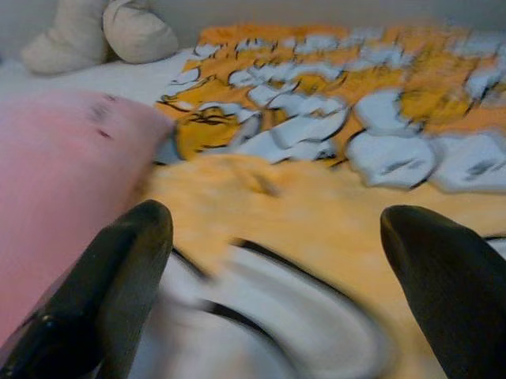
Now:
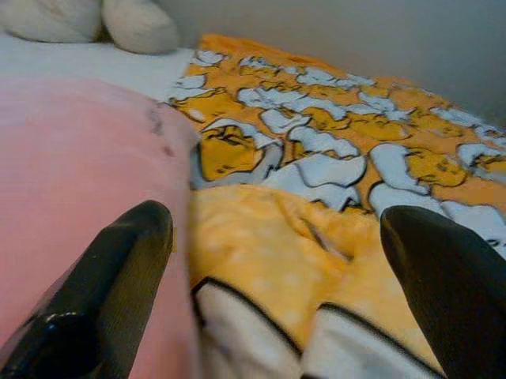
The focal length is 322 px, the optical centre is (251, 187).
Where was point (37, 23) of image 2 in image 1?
[51, 57]
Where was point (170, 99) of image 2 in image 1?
[162, 96]
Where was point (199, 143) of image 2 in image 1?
[174, 128]
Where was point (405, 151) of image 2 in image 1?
[398, 96]
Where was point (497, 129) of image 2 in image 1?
out of view
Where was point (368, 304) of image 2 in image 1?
[274, 234]
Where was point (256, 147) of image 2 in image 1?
[238, 122]
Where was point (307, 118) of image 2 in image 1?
[293, 85]
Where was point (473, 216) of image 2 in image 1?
[465, 147]
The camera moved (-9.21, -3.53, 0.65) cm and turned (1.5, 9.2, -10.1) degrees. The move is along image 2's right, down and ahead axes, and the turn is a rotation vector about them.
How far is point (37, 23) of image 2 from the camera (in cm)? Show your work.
In image 1: (51, 57)
Lens distortion: small
With the camera's turn undone = (51, 57) rotated by (-1.5, -9.2, 10.1) degrees = (4, 11)
Shift in x = 4 - 37 = -33 px
Pixels from centre = 4 - 251 = -247 px
Depth = (focal length × move right - pixels from centre × move ahead) / shift = (322 × (-9.21) - (-247) × 0.65) / (-33) = (-2965.62 - (-160.55)) / (-33) = -2805.07 / (-33) = 85.0 cm
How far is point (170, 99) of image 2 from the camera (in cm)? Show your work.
In image 1: (162, 96)
Lens distortion: small
With the camera's turn undone = (162, 96) rotated by (-1.5, -9.2, 10.1) degrees = (122, 81)
Shift in x = 122 - 170 = -48 px
Pixels from centre = 122 - 251 = -129 px
Depth = (focal length × move right - pixels from centre × move ahead) / shift = (322 × (-9.21) - (-129) × 0.65) / (-48) = (-2965.62 - (-83.85)) / (-48) = -2881.77 / (-48) = 60.0 cm
